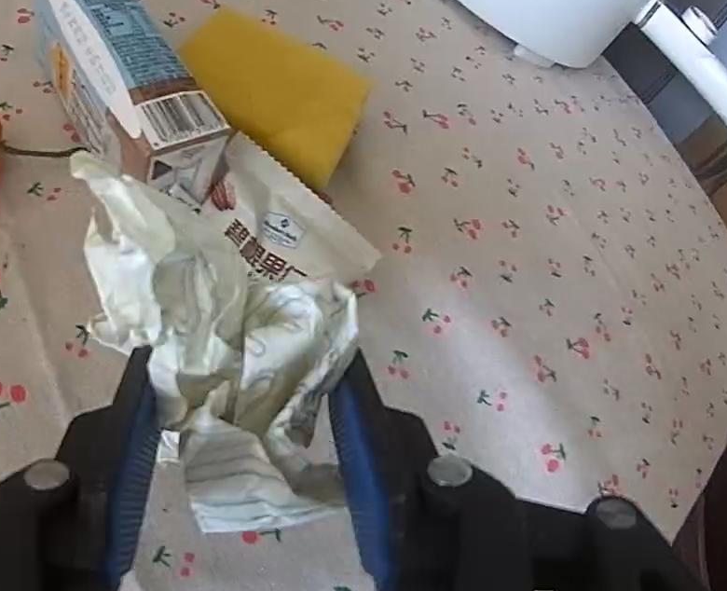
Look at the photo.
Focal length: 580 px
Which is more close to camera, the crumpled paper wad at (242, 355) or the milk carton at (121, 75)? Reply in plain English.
The crumpled paper wad, I think.
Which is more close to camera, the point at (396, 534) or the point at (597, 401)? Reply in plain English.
The point at (396, 534), I think.
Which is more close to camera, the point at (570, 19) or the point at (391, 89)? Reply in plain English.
The point at (391, 89), I think.
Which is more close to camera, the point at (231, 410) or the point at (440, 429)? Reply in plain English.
The point at (231, 410), I think.
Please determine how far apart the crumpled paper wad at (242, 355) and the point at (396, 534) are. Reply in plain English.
4.9 cm
